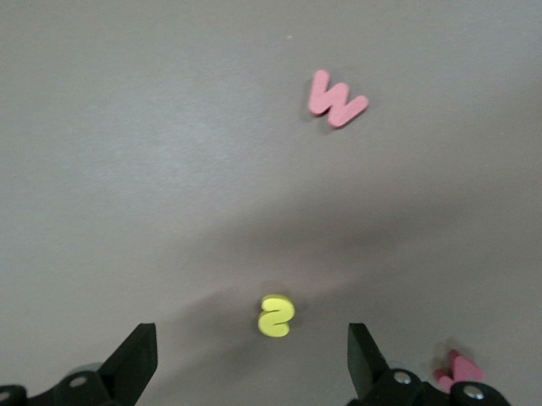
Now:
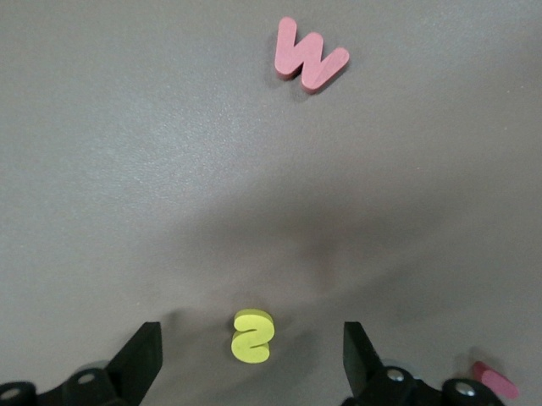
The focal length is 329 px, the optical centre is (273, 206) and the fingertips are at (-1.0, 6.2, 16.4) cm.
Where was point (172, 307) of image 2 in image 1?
[205, 294]
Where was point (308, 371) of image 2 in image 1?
[319, 348]
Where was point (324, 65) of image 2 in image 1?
[348, 108]
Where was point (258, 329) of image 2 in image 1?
[281, 310]
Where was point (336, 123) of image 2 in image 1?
[353, 152]
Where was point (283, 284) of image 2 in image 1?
[303, 276]
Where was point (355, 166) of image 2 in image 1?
[366, 186]
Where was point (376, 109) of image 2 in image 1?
[386, 143]
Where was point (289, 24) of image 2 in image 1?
[322, 74]
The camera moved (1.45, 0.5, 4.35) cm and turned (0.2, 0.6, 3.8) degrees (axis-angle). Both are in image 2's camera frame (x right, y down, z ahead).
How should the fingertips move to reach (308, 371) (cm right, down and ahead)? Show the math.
Match in image 1: (319, 348)
Lens distortion: small
Without the rotation = (319, 348) rotated by (-0.2, -0.6, -3.8) degrees = (325, 346)
Disparity in y = 346 - 371 = -25 px
Pixels from centre = 346 - 206 = 140 px
Depth = (focal length * move down - pixels from centre * move ahead) / disparity = (329 * 0.5 - 140 * 4.35) / (-25) = (164.5 - 609) / (-25) = -444.5 / (-25) = 17.8 cm
Right of the camera = (x - centre x) * depth / focal length = (308 - 273) * 17.8 / 329 = 1.9 cm
Down from the camera = (y - centre y) * depth / focal length = (371 - 206) * 17.8 / 329 = 8.9 cm
From the fingertips = (right, down, depth) - fingertips = (1.9, 8.9, 17.8) - (-1.0, 6.2, 16.4) = (2.9, 2.7, 1.4) cm
Between the fingers? no
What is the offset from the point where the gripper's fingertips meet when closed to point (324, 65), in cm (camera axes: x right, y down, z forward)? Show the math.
Match in image 1: (348, 108)
Lens distortion: small
Without the rotation = (348, 108) rotated by (-0.2, -0.6, -3.8) degrees = (338, 105)
Disparity in y = 105 - 65 = 40 px
Pixels from centre = 105 - 206 = -101 px
Depth = (focal length * move down - pixels from centre * move ahead) / disparity = (329 * 0.5 - (-101) * 4.35) / 40 = (164.5 - (-439.35)) / 40 = 603.85 / 40 = 15.1 cm
Right of the camera = (x - centre x) * depth / focal length = (324 - 273) * 15.1 / 329 = 2.3 cm
Down from the camera = (y - centre y) * depth / focal length = (65 - 206) * 15.1 / 329 = -6.5 cm
From the fingertips = (right, down, depth) - fingertips = (2.3, -6.5, 15.1) - (-1.0, 6.2, 16.4) = (3.3, -12.7, -1.3) cm
Between the fingers? no
